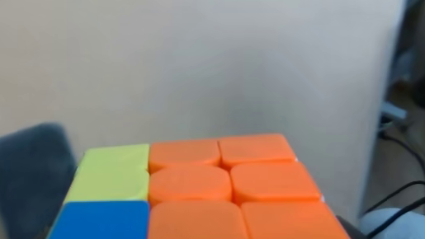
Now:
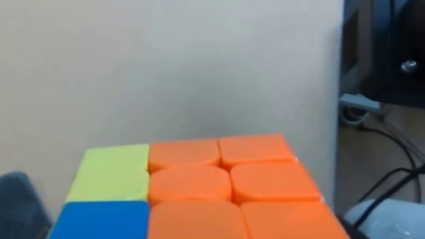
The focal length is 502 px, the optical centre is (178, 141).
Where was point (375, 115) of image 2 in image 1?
[397, 125]
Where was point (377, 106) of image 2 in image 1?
[402, 116]
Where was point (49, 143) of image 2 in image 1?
[87, 101]
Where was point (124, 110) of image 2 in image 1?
[166, 78]
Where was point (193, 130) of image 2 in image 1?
[232, 110]
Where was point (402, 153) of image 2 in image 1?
[418, 167]
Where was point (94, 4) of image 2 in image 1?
out of view
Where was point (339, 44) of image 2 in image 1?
[392, 45]
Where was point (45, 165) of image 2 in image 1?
[81, 121]
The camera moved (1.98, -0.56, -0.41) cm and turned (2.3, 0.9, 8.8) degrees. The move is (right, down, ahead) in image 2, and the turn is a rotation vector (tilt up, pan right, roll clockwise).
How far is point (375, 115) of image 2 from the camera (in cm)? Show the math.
Match in image 1: (397, 125)
Lens distortion: small
Corrected for the turn = (397, 125) rotated by (-2.3, -0.9, -8.8) degrees = (384, 113)
Disparity in x = 384 - 375 = 9 px, too small to triangulate
Depth ≈ 117.1 cm
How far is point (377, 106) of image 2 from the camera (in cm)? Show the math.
Match in image 1: (402, 116)
Lens distortion: small
Corrected for the turn = (402, 116) rotated by (-2.3, -0.9, -8.8) degrees = (387, 103)
Disparity in x = 387 - 377 = 10 px
Pixels from centre = 387 - 178 = 209 px
Depth = (focal length · move right - pixels from centre · move ahead) / disparity = (502 · 1.98 - 209 · (-0.41)) / 10 = (993.96 - (-85.69)) / 10 = 1079.65 / 10 = 108.0 cm
